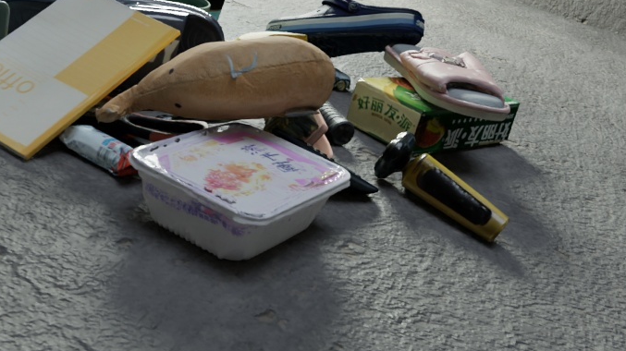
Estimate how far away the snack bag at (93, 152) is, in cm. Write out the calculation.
Edge pixels: (63, 132), (135, 171)
Actual size across the view: about 7.5 cm
Size in the image = sqrt((135 - 63)^2 + (171 - 132)^2) = 82 px
Focal length: about 850 px
Depth = focal length * actual size / size in the image = 850 * 7.5 / 82 = 77.7 cm
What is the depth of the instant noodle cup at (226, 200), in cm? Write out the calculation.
Edge pixels: (132, 149), (304, 231)
Actual size across the view: about 16.3 cm
Size in the image = sqrt((304 - 132)^2 + (231 - 149)^2) = 191 px
Depth = focal length * actual size / size in the image = 850 * 16.3 / 191 = 72.5 cm
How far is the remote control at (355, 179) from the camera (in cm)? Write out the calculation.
Edge pixels: (270, 131), (369, 196)
Actual size across the view: about 11.8 cm
Size in the image = sqrt((369 - 270)^2 + (196 - 131)^2) = 118 px
Depth = focal length * actual size / size in the image = 850 * 11.8 / 118 = 85.0 cm
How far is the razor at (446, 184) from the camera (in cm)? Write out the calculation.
Edge pixels: (385, 148), (508, 221)
Actual size across the view: about 14.9 cm
Size in the image = sqrt((508 - 385)^2 + (221 - 148)^2) = 143 px
Depth = focal length * actual size / size in the image = 850 * 14.9 / 143 = 88.6 cm
